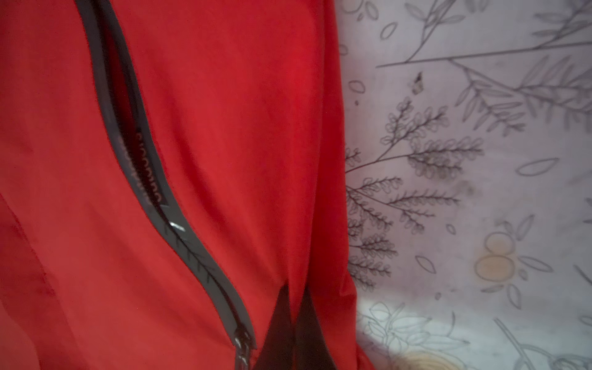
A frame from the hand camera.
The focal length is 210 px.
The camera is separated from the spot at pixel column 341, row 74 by 8.5 cm.
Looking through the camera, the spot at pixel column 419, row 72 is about 7.9 cm away.
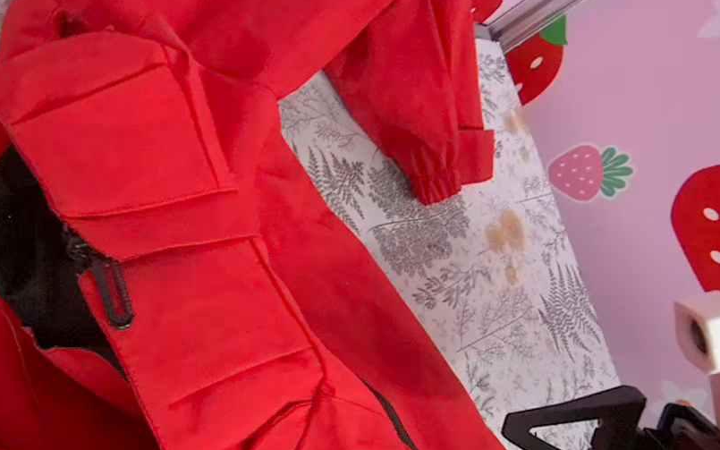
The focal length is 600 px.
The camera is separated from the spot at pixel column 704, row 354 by 31.8 cm.
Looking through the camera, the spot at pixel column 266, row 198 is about 42.4 cm away.
